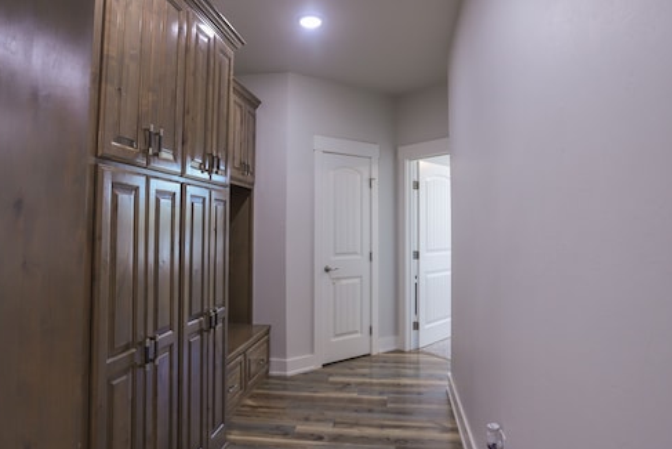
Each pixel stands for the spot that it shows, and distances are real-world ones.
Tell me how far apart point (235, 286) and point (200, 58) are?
231 cm

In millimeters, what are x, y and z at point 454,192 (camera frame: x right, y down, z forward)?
(813, -222, 2795)

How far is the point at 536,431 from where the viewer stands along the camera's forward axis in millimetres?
1241

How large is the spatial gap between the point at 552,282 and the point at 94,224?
4.69 feet

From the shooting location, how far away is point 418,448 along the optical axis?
2.46m

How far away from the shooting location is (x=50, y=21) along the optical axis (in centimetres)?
137

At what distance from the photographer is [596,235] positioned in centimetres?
87

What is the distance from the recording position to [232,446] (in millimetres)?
2490

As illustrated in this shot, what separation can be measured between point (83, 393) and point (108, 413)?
14cm

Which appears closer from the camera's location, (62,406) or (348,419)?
(62,406)

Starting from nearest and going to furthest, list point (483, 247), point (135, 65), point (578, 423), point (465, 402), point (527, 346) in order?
point (578, 423), point (527, 346), point (135, 65), point (483, 247), point (465, 402)

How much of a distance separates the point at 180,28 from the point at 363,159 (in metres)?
2.62

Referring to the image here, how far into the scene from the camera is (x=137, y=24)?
1.54 m

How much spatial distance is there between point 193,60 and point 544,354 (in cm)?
191

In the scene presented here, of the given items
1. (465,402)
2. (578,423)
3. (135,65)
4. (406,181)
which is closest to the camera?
(578,423)

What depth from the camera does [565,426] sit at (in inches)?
41.0

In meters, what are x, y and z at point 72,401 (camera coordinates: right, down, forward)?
(-0.85, 0.57, 1.35)

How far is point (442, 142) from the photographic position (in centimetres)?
407

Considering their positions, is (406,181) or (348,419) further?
(406,181)

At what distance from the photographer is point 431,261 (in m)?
4.69

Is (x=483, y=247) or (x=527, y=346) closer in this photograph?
(x=527, y=346)

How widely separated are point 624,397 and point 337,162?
344 cm

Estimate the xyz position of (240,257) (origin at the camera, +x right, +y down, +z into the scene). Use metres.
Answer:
(-0.88, 0.30, 3.80)
